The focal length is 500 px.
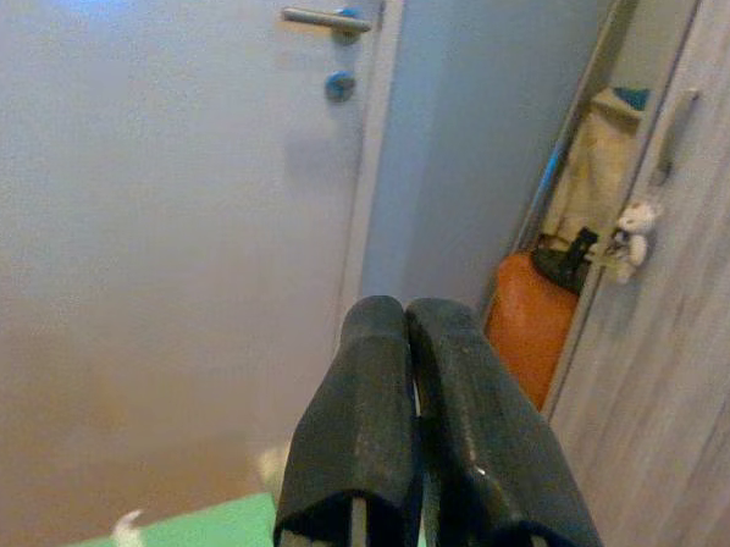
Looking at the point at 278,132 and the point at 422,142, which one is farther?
the point at 422,142

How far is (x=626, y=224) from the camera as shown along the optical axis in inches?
26.53

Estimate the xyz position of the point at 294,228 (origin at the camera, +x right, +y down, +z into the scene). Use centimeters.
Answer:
(-11.5, -7.3, 82.1)

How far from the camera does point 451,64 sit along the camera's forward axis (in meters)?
0.84

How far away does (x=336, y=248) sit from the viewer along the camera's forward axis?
874mm

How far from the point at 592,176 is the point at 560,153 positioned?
0.291 feet

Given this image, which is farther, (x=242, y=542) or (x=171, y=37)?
(x=171, y=37)

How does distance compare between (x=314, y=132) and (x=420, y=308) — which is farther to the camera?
(x=314, y=132)

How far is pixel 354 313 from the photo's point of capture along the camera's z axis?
9.9 centimetres

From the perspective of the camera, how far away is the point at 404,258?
96.1 cm

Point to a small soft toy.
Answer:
(636,225)

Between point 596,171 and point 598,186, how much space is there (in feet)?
0.11

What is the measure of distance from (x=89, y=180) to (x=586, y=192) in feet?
2.92

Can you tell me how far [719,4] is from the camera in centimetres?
59.9

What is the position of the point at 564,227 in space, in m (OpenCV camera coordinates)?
(0.422, -0.096, 1.046)

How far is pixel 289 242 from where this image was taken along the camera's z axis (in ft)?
2.71

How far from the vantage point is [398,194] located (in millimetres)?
896

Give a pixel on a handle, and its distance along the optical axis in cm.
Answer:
(325,20), 70.0 cm

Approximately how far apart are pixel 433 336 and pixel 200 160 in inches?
27.18
